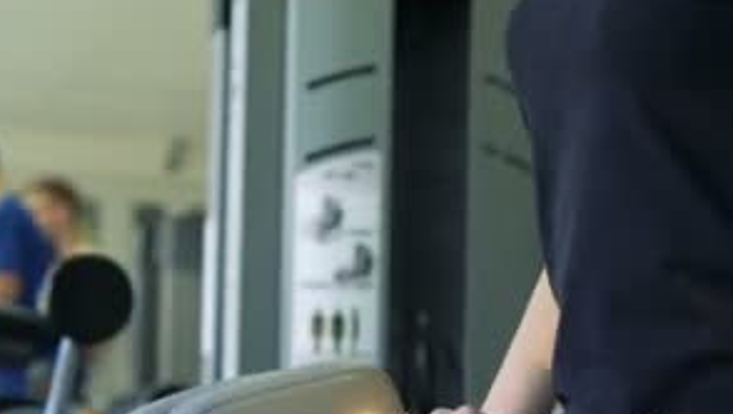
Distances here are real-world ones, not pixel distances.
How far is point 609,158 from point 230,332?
2.14 meters

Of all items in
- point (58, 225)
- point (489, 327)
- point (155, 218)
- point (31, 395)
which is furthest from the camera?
point (155, 218)

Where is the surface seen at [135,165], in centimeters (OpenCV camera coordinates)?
(-129, -23, 1066)

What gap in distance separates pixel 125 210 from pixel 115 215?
0.06 meters

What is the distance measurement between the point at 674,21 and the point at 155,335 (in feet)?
27.6

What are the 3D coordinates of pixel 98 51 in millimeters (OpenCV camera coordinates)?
(-1194, -694, 8484)

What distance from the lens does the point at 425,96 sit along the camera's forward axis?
3023 millimetres

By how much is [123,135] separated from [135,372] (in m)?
1.76

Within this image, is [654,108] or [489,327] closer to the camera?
[654,108]

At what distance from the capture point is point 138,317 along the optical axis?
925 cm

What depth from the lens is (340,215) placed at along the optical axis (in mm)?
2885

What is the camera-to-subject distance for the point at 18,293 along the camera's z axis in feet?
13.6

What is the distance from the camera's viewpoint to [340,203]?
2889 mm

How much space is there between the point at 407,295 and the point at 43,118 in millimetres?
7346

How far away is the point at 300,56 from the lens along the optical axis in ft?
9.56

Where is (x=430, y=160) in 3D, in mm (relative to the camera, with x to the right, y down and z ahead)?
(100, -73, 3008)

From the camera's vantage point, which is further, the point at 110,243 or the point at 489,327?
the point at 110,243

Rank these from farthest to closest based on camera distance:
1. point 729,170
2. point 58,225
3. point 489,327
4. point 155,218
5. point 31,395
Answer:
point 155,218, point 58,225, point 31,395, point 489,327, point 729,170

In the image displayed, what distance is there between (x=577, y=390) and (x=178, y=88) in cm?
853

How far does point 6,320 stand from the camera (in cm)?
332

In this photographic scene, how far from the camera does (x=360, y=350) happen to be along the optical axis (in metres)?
2.88

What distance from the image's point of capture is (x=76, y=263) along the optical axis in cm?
318
